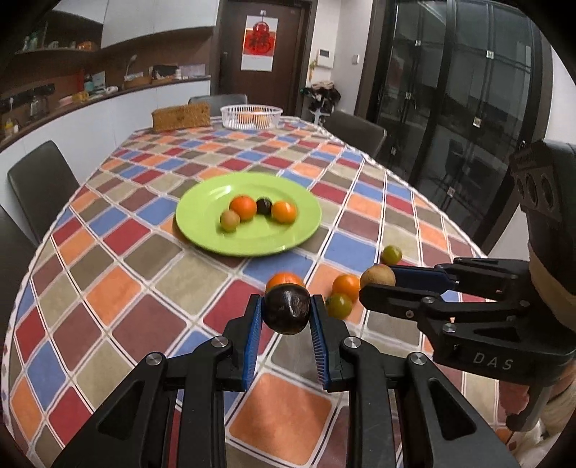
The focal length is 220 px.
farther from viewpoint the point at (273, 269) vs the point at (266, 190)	The point at (266, 190)
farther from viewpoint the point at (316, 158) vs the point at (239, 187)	The point at (316, 158)
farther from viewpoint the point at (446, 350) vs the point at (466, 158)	The point at (466, 158)
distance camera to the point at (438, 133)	1068 millimetres
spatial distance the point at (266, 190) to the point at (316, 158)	263 millimetres
